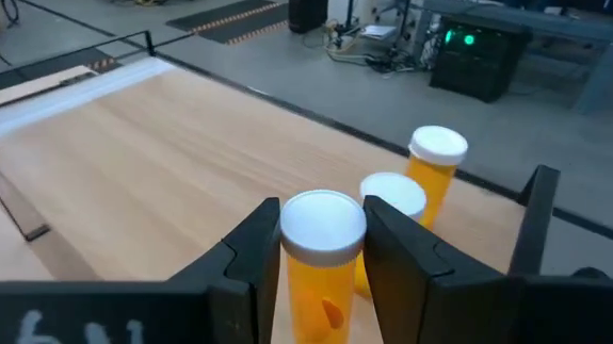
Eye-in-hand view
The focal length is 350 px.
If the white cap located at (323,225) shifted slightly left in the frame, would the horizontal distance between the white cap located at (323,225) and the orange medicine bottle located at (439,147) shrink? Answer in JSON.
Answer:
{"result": "no"}
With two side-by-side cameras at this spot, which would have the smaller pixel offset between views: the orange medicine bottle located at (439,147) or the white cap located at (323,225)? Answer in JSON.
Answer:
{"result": "the orange medicine bottle"}
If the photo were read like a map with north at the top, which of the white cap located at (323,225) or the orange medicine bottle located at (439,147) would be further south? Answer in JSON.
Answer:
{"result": "the white cap"}
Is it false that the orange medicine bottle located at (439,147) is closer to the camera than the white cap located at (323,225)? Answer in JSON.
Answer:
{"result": "yes"}
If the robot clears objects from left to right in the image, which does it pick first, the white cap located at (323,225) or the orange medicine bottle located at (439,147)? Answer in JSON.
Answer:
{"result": "the white cap"}
